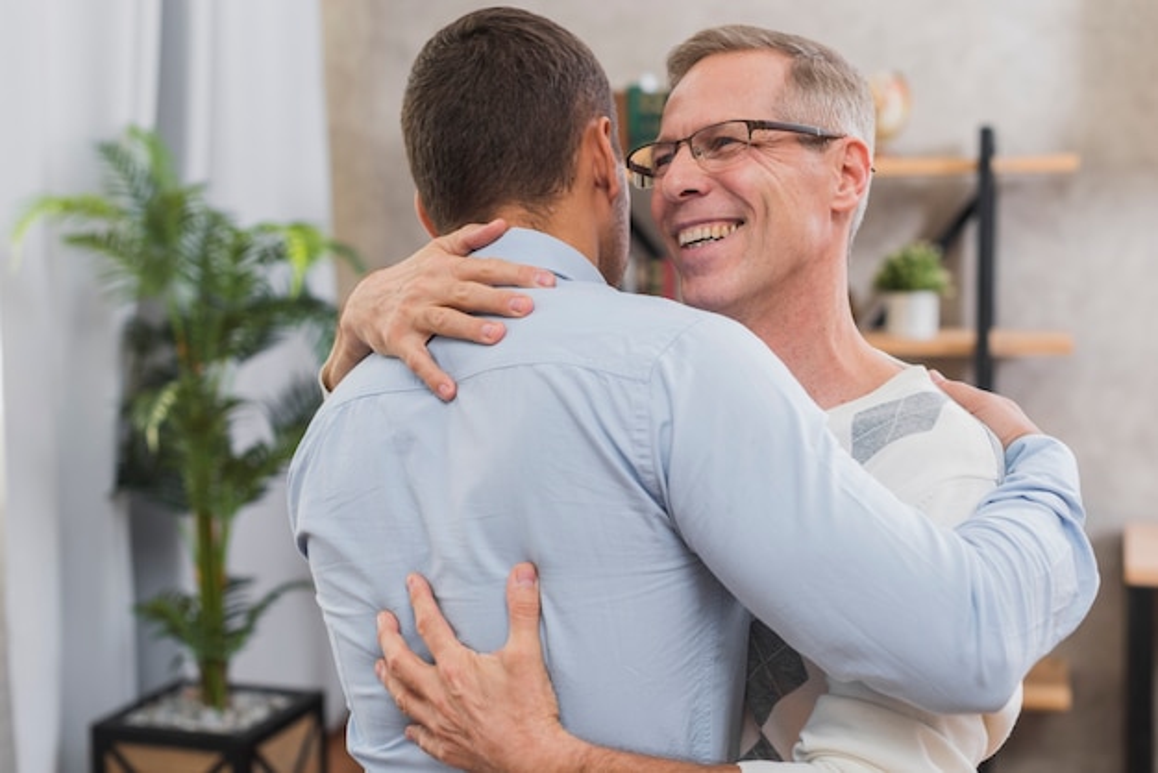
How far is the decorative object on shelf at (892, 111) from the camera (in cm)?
349.4
